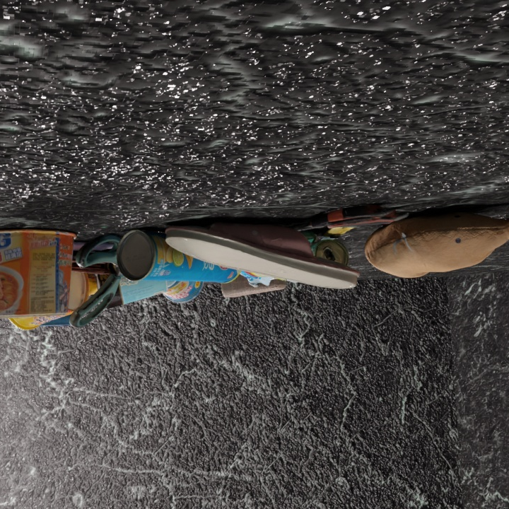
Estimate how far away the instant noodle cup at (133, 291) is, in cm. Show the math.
Opposite edges: (96, 281), (168, 286)
Physical span across the line of sight ≈ 12.9 cm
Span in pixels = sqrt((168 - 96)^2 + (286 - 281)^2) = 72 px
Focal length ≈ 650 px
Distance = focal length * physical span / span in pixels = 650 * 12.9 / 72 = 116.5 cm
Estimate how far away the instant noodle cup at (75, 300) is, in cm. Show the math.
Opposite edges: (21, 329), (90, 278)
Physical span across the line of sight ≈ 15.1 cm
Span in pixels = sqrt((90 - 21)^2 + (329 - 278)^2) = 86 px
Distance = focal length * physical span / span in pixels = 650 * 15.1 / 86 = 114.1 cm
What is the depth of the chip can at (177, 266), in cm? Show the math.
Opposite edges: (117, 266), (237, 271)
Physical span across the line of sight ≈ 17.5 cm
Span in pixels = sqrt((237 - 117)^2 + (271 - 266)^2) = 120 px
Distance = focal length * physical span / span in pixels = 650 * 17.5 / 120 = 94.8 cm
